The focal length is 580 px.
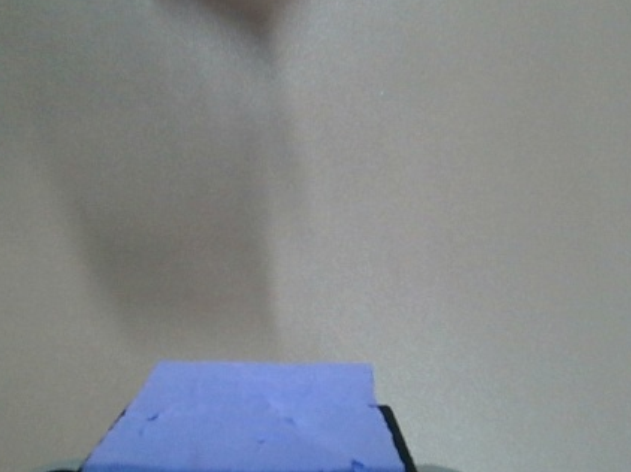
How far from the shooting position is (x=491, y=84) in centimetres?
25.8

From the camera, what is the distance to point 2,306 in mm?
245

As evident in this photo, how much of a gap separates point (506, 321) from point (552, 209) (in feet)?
0.18

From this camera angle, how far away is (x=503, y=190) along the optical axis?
0.26 m

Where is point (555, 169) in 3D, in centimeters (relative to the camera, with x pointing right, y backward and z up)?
(10.9, -26.5, 3.0)

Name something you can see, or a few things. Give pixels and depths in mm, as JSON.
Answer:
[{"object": "purple block", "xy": [241, 471], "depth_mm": 113}]

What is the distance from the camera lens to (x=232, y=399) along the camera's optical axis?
142 mm

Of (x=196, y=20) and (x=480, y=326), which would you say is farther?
(x=480, y=326)

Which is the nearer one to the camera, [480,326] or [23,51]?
[23,51]

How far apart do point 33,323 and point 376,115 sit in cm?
17.5

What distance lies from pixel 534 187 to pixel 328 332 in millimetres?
114

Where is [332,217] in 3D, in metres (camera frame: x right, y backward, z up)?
(0.007, -0.257, 0.008)

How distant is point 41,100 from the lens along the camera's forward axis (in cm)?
23.8

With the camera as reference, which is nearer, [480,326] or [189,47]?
[189,47]

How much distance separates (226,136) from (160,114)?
0.096 feet

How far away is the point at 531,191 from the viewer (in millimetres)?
265

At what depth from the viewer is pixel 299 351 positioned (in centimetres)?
26.2

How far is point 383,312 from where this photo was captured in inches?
10.39
